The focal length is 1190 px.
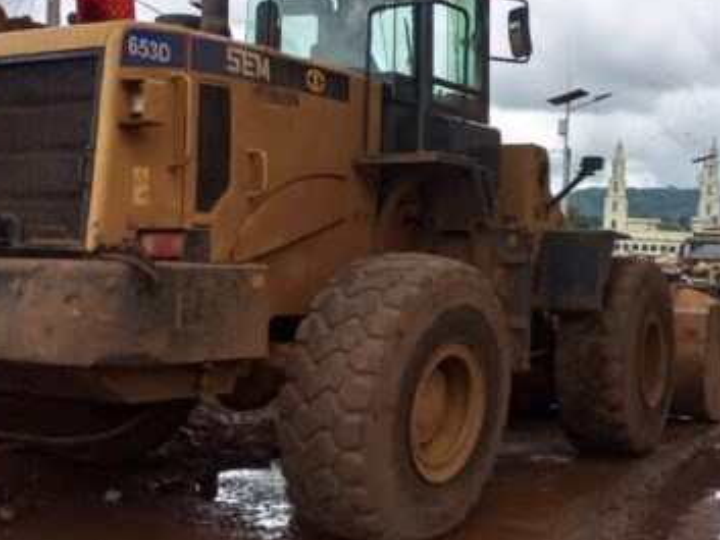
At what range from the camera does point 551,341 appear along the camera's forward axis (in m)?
7.98

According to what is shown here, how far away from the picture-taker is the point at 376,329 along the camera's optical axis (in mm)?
4938

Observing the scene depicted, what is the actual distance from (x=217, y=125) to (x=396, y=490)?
1.77m

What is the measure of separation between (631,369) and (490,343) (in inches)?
78.7

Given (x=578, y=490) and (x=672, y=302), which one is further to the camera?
(x=672, y=302)

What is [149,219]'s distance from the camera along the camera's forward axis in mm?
5129

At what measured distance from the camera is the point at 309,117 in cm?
581

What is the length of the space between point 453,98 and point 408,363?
2182mm

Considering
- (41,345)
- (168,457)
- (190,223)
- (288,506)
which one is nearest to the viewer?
(41,345)

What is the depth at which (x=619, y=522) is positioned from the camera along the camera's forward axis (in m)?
6.13

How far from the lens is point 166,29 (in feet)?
16.6

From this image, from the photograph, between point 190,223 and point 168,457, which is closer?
point 190,223

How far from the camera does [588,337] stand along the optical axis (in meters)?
7.41

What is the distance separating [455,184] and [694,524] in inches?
87.3

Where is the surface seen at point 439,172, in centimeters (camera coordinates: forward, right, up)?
(632, 42, 52)

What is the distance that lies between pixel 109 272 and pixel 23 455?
9.85ft

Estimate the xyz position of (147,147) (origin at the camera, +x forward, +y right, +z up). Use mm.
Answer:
(5124, -897, 518)

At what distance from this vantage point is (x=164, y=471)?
706 centimetres

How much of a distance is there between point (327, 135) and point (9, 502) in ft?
8.01

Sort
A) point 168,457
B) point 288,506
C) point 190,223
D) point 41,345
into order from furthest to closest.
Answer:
point 168,457 → point 288,506 → point 190,223 → point 41,345

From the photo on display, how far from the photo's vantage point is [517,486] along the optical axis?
698 centimetres

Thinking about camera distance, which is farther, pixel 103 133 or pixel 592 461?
pixel 592 461

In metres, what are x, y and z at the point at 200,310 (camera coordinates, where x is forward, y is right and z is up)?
(4.64, -0.61, -0.16)
